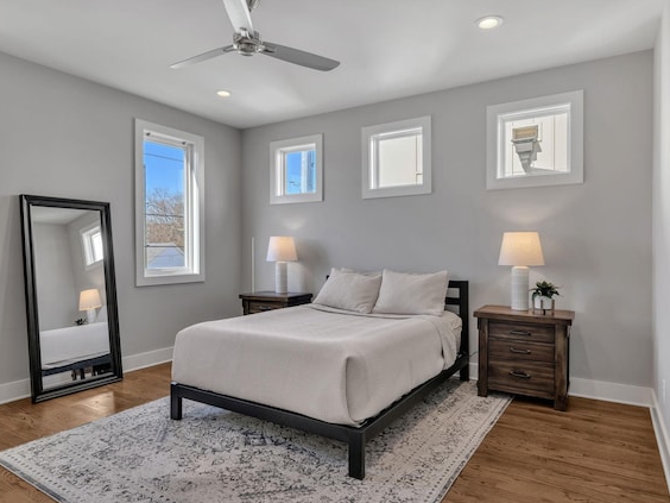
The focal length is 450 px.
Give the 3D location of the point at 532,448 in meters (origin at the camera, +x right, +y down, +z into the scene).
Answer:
(1.21, 1.21, 2.75)

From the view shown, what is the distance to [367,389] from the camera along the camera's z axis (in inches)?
97.6

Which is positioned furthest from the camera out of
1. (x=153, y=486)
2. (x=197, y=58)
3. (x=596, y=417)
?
(x=596, y=417)

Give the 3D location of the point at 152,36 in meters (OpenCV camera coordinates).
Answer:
(-1.34, -1.57, 3.25)

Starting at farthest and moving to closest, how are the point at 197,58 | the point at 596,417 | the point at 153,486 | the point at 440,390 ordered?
1. the point at 440,390
2. the point at 596,417
3. the point at 197,58
4. the point at 153,486

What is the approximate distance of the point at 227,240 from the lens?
5616mm

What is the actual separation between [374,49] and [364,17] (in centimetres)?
50

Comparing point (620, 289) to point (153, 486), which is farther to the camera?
point (620, 289)

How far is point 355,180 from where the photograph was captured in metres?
4.91

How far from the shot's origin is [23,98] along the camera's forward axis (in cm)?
365

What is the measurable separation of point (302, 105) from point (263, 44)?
2.41m

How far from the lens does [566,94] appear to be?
381 cm

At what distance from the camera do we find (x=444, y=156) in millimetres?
4376

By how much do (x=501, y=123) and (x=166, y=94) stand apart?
3.28 metres

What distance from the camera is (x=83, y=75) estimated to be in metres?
3.99

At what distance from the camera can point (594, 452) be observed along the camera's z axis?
2.70 metres

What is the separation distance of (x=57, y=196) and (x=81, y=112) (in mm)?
824

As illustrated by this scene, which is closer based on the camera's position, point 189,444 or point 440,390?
point 189,444

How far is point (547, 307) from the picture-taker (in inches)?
152

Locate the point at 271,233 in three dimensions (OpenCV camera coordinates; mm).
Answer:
(-797, -224, 5570)

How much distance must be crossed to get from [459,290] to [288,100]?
2603 mm

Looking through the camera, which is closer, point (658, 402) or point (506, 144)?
point (658, 402)

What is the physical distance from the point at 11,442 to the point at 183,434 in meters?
1.05
